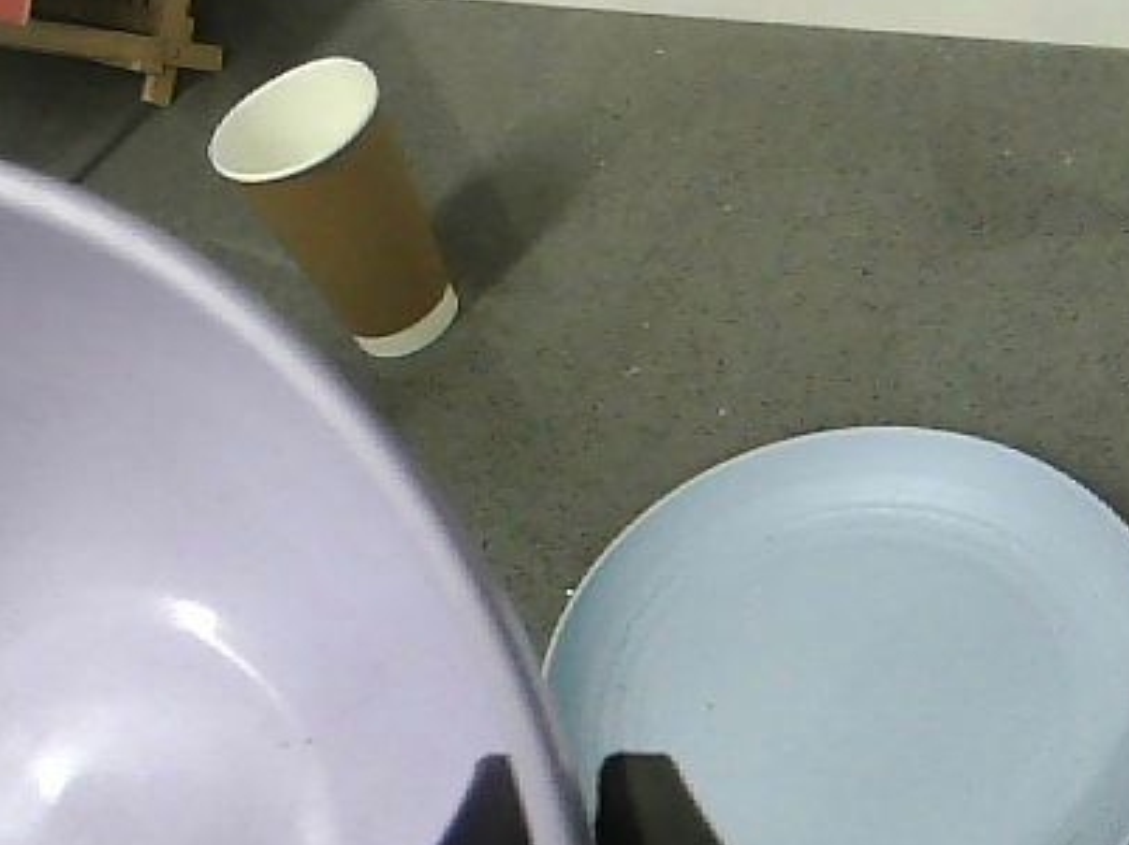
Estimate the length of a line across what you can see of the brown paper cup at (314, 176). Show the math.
Real size ~ 14.7 cm
Edges: (276, 77), (385, 357)
Size in the image = sqrt((385 - 276)**2 + (357 - 77)**2) = 300 px
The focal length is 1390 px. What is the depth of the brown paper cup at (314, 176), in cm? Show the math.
Depth = focal length * real size / size in the image = 1390 * 14.7 / 300 = 68.1 cm
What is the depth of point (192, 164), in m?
0.946
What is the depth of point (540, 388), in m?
0.682
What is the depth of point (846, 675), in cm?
50.9
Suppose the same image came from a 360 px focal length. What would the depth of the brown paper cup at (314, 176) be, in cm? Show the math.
Depth = focal length * real size / size in the image = 360 * 14.7 / 300 = 17.6 cm
